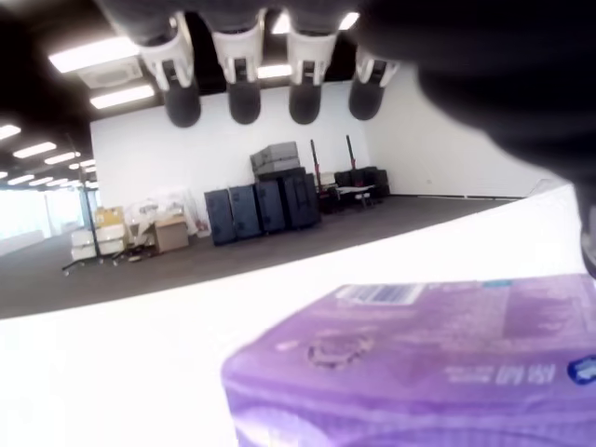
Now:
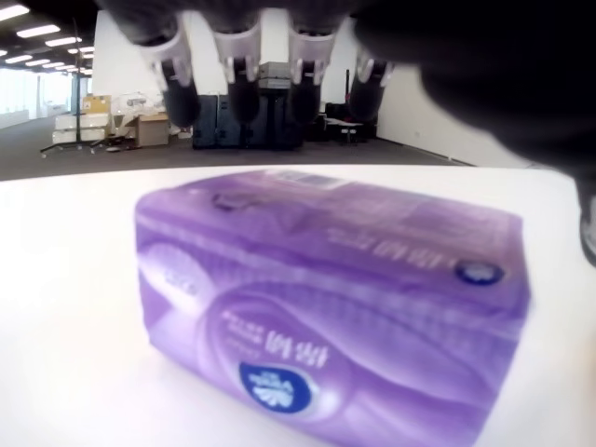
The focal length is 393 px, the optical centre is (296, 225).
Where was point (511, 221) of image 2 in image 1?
[588, 288]
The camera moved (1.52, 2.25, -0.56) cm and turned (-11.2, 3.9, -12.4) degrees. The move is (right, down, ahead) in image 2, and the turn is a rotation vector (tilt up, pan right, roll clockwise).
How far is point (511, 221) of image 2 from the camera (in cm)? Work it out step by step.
Match in image 1: (588, 288)
Lens distortion: too large to triangulate
Estimated depth: about 12.1 cm
